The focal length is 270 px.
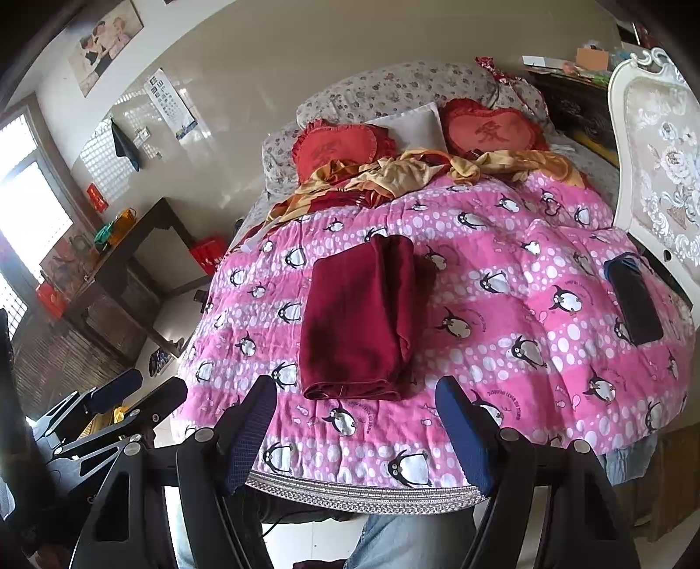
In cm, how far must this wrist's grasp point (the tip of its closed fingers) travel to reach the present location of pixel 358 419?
24.5

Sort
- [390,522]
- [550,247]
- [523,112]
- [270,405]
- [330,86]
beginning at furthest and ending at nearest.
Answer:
[330,86] > [523,112] > [550,247] > [390,522] > [270,405]

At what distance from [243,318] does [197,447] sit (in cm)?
50.7

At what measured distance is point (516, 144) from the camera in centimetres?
69.7

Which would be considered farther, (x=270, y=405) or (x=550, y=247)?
(x=550, y=247)

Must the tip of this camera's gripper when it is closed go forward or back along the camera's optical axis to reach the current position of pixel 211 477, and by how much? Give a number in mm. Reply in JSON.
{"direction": "back", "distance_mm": 68}

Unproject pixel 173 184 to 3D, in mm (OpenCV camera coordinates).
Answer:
(-1199, -854, 1388)

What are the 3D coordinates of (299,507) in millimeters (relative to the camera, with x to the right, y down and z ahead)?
(-121, 461, 505)

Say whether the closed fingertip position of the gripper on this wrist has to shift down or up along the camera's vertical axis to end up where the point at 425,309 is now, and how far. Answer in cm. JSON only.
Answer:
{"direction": "up", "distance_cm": 4.0}

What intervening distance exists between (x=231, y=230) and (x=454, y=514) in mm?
1928

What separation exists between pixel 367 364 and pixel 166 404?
0.265m

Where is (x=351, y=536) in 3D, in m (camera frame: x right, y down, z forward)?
(0.000, 0.710, 0.637)

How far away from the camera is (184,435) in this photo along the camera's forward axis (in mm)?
395

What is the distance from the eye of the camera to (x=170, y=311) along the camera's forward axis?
1.970 meters

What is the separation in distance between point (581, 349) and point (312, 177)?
90.4 cm

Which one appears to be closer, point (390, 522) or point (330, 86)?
point (390, 522)

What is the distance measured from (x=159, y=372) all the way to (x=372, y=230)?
1764 mm

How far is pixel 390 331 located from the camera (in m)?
0.355

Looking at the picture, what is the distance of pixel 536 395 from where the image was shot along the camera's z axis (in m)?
0.262

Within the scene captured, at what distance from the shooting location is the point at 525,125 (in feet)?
2.250

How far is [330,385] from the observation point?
0.354m

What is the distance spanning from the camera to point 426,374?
35.1cm

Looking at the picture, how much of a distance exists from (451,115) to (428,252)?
78.9cm

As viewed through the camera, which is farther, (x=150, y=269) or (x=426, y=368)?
(x=150, y=269)

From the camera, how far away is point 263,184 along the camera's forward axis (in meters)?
1.441

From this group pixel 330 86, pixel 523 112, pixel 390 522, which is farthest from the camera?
pixel 330 86

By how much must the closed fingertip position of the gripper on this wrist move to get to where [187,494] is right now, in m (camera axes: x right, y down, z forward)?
(-0.047, 0.014, -0.078)
